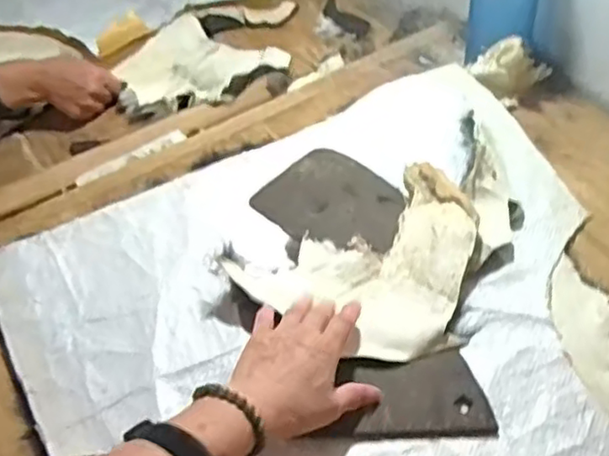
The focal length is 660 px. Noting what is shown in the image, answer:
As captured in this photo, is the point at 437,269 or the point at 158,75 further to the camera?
the point at 158,75

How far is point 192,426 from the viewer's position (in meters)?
0.44

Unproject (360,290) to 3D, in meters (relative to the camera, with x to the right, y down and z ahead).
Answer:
(0.057, 0.063, 0.646)

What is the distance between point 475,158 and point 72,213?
0.46 m

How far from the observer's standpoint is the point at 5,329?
67.9cm

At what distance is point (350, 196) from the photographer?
751 mm

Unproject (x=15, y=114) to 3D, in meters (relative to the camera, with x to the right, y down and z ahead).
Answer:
(-0.394, -0.147, 1.011)

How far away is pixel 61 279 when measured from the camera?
71.3cm

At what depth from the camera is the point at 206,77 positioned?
40.59 inches

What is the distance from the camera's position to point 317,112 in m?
0.89

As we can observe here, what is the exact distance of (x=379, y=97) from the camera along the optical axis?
846 mm

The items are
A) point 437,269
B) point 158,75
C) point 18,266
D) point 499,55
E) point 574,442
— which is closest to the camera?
point 574,442

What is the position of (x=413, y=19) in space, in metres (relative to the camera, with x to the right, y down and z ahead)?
(0.173, -0.311, 1.058)

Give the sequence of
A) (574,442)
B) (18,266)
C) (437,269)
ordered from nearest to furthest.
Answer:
(574,442), (437,269), (18,266)

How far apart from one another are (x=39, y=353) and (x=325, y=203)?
0.33 m

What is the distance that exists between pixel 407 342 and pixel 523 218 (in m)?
0.20

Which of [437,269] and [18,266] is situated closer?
[437,269]

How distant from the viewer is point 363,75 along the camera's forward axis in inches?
36.53

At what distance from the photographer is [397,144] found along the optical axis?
0.78 metres

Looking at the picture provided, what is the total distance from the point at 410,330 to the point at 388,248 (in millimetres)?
105

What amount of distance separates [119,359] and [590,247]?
482 millimetres

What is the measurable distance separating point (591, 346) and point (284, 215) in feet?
1.16

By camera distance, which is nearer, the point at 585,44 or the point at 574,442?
the point at 574,442
